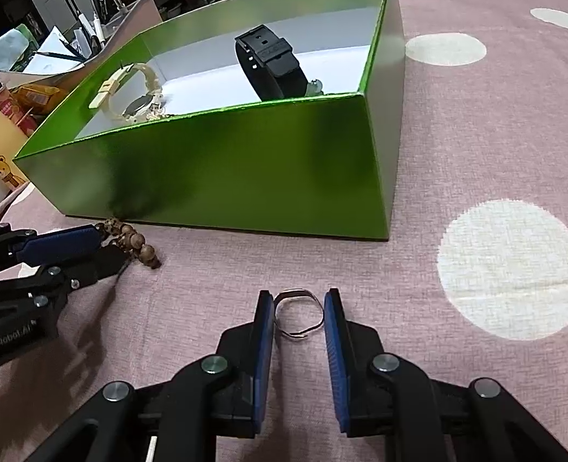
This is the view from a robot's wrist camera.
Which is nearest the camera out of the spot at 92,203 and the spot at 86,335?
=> spot at 86,335
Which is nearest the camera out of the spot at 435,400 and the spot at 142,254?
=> spot at 435,400
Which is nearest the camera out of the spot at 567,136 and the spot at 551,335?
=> spot at 551,335
